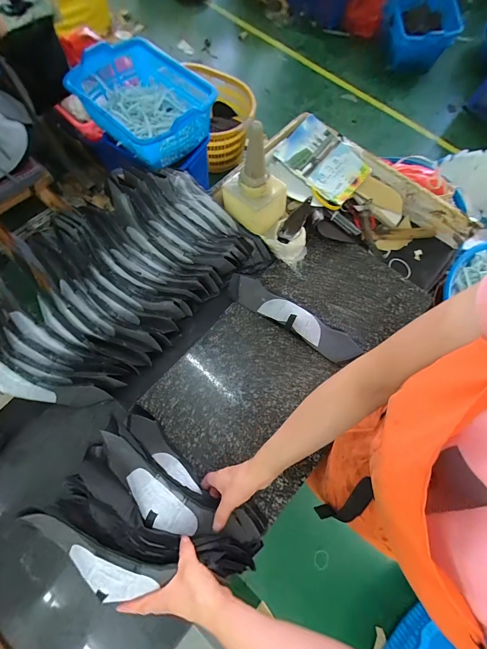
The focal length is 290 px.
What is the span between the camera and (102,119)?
1.013 metres

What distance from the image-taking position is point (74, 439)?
1.809 feet

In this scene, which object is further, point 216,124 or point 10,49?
point 216,124

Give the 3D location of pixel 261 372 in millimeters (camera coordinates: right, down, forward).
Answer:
(37, 102, 609)

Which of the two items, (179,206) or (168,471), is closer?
(168,471)

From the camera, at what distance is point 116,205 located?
547 millimetres

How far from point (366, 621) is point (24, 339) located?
148.0cm

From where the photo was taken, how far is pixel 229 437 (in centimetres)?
56.8

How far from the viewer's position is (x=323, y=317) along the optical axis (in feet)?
2.126

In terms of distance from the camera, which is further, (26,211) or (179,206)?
(26,211)

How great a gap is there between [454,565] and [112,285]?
0.563 metres

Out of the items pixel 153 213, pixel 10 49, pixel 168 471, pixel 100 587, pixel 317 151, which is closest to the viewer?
pixel 100 587

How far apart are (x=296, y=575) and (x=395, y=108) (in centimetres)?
226.6

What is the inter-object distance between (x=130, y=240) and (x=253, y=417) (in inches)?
16.68

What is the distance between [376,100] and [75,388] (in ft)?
6.257

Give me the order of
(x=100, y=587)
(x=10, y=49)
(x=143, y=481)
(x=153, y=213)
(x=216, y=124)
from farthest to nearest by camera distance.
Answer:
1. (x=216, y=124)
2. (x=10, y=49)
3. (x=153, y=213)
4. (x=143, y=481)
5. (x=100, y=587)

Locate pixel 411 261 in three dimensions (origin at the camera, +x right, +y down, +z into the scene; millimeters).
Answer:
(409, -152, 700)

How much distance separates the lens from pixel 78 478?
46.0 centimetres

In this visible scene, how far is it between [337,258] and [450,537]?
1.930 ft

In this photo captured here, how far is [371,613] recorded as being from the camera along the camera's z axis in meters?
1.084

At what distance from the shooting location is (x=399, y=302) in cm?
65.5

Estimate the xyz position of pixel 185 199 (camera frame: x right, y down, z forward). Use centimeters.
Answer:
(-12.5, -26.8, 61.4)

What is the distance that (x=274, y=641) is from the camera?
32.5 centimetres
